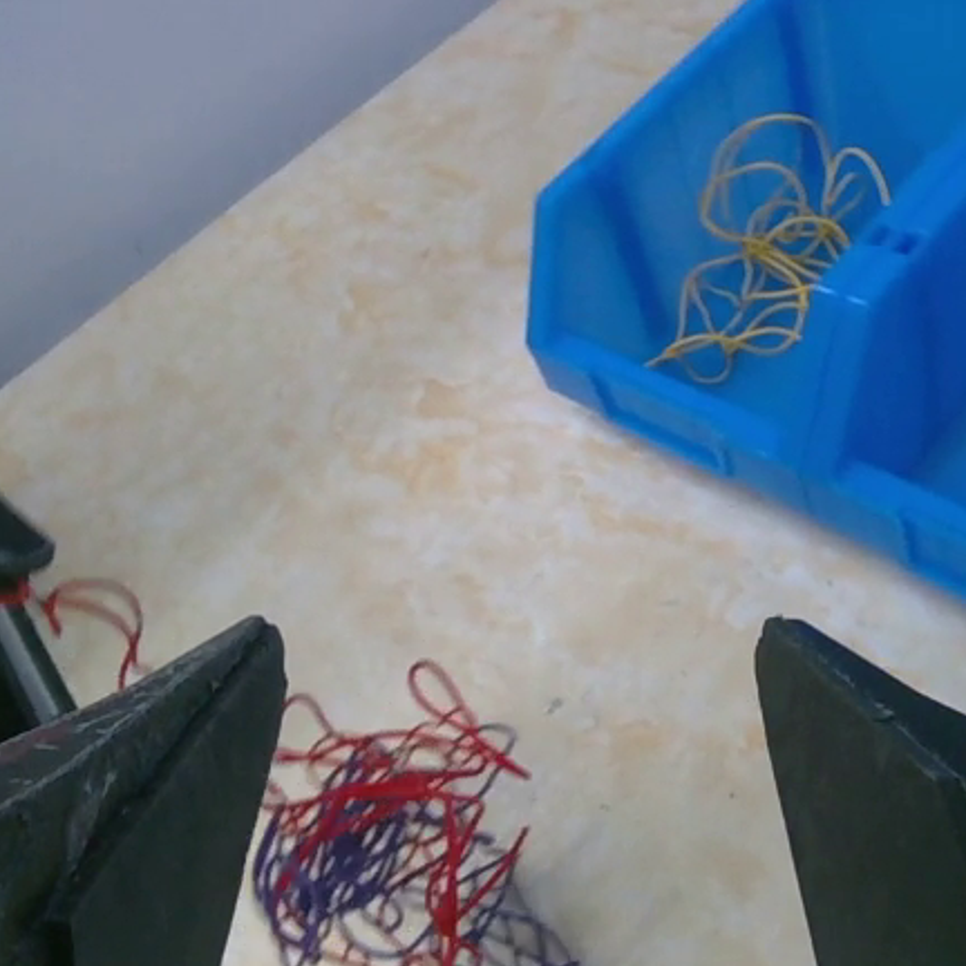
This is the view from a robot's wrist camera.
Straight-line range from the fingertips to the blue bin @ 875,48: 43.3 centimeters.
